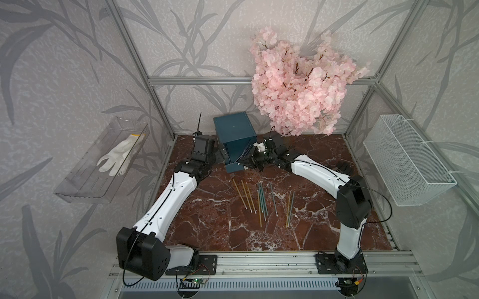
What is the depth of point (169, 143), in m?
1.231
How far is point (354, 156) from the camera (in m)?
1.167
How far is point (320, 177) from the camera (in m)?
0.549
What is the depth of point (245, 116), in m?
1.011
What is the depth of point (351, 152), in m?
1.174
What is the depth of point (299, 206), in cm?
91.4
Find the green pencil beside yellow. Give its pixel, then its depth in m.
(289, 222), 0.860 m
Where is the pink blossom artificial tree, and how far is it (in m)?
(298, 96), 0.635 m
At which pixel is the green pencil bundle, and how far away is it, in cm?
(262, 197), 93.7 cm
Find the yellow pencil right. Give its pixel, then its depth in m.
(290, 192), 0.960 m
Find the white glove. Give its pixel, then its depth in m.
(119, 157), 0.690 m
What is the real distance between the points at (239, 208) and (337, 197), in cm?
53.2
